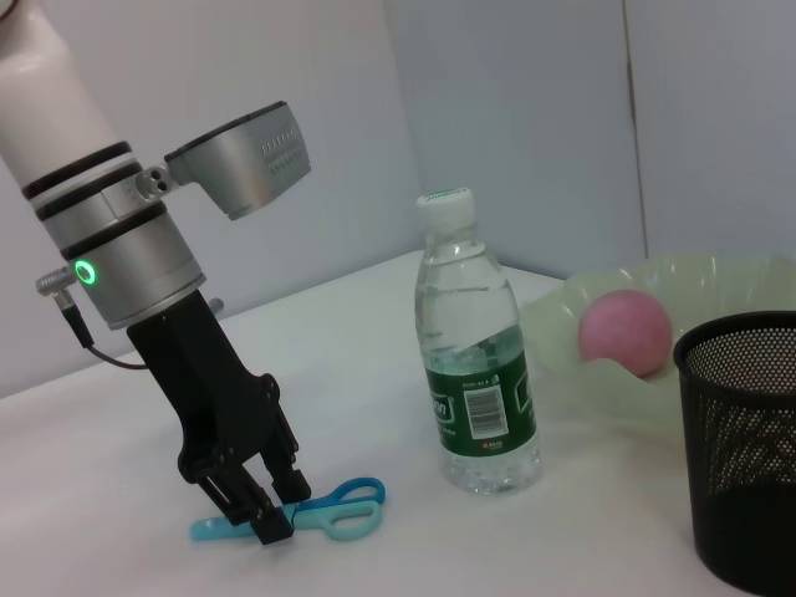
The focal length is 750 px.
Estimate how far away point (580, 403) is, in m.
0.488
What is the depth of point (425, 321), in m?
0.423
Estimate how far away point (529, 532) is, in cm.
41.0
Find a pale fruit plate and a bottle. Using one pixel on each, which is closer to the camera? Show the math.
Pale fruit plate: at (700, 289), depth ≈ 57.2 cm
Bottle: at (465, 305), depth ≈ 41.2 cm
Comparison: 41.2 < 57.2
Answer: bottle
